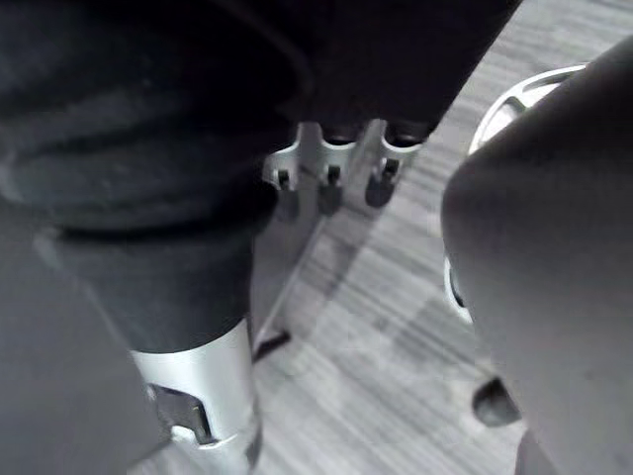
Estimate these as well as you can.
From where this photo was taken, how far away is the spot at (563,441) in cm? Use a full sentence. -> In camera coordinates, the spot at (563,441) has a depth of 9.1 cm.
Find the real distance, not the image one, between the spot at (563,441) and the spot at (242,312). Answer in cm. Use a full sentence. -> The direct distance between the spot at (563,441) and the spot at (242,312) works out to 10.8 cm.
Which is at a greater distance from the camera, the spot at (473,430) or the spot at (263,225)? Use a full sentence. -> Checking the spot at (473,430) against the spot at (263,225), the farther from the camera turns out to be the spot at (473,430).
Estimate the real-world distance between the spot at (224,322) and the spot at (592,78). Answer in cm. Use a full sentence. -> distance from the spot at (224,322) to the spot at (592,78) is roughly 12.0 cm
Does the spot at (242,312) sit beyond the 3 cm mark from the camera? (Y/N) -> Y
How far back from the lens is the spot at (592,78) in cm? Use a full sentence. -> The camera is separated from the spot at (592,78) by 8.3 cm.
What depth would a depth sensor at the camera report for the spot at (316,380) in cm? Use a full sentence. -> The spot at (316,380) appears at a camera distance of 67.0 cm.
